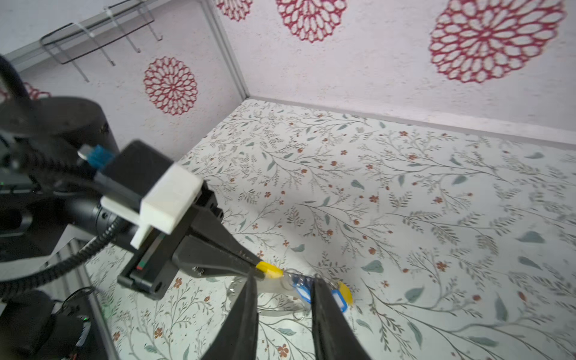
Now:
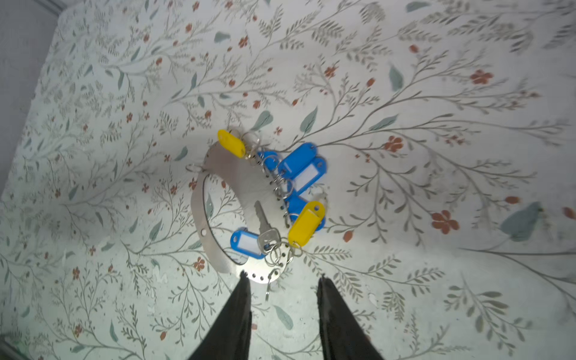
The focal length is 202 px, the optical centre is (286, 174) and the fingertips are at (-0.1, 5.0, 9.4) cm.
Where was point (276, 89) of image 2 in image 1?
[392, 250]
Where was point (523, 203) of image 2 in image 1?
out of view
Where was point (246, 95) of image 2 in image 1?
[364, 237]
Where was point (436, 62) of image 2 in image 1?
[541, 320]
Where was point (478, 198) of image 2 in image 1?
out of view
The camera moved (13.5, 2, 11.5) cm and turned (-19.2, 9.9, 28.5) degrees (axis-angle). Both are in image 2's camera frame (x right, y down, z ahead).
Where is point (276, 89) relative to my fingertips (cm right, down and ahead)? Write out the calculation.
Same point in image 1: (392, 250)
Lens distortion: small
Without the rotation = (392, 250) rotated by (19.2, -9.9, -28.5) degrees = (355, 134)
Shift in x = 355 - 276 = 79 px
Pixels from centre = 355 - 286 = 69 px
Depth = (focal length * move right - pixels from centre * move ahead) / shift = (202 * 13.5 - 69 * 11.5) / 79 = (2727 - 793.5) / 79 = 1933.5 / 79 = 24.5 cm
Right of the camera: about -1.2 cm
Down from the camera: about -9.8 cm
From the fingertips = (right, down, depth) - fingertips = (-1.2, -9.8, 24.5) - (-0.1, 5.0, 9.4) = (-1.1, -14.8, 15.1) cm
Between the fingers? no
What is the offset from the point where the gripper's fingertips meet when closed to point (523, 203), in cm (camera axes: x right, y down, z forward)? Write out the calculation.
Same point in image 1: out of view, so can't triangulate
Depth by eye: about 15.5 cm
Right of the camera = (x - centre x) * depth / focal length = (523 - 286) * 15.5 / 202 = 18.2 cm
Down from the camera = (y - centre y) * depth / focal length = (203 - 174) * 15.5 / 202 = 2.2 cm
From the fingertips = (right, down, depth) - fingertips = (18.2, 2.2, 15.5) - (-0.1, 5.0, 9.4) = (18.3, -2.8, 6.1) cm
Between the fingers? no
